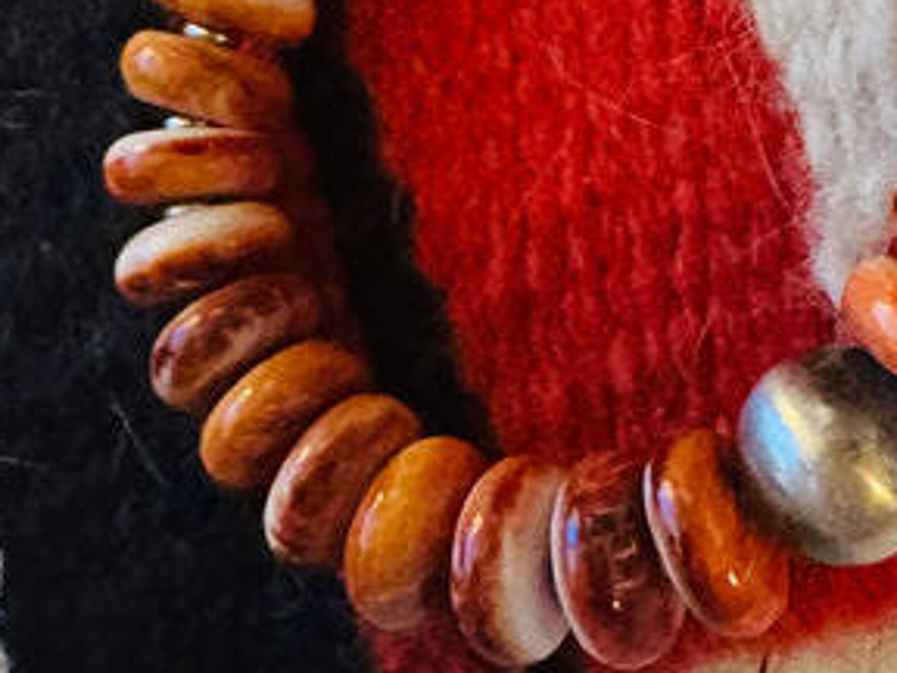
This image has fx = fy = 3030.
Give the depth of the tan bead at 714,537 relative to the camera. In centimeters, please. Number only.
Answer:
21
How far is the silver round bead at 842,456 from where the picture was taken, in centimeters? Number only.
Answer:
21
Quick one: depth of pixel 66,537, in centimeters? Number only.
Answer:
25
Compute the depth of pixel 456,478 in camera coordinates. In centimeters, please. Number only.
Answer:
23
Please report the distance between the lens and pixel 633,54. In centimeters, please. Number only.
Answer:
24
How far does the camera sit from pixel 724,525, in centimeters? Number only.
Answer:
21
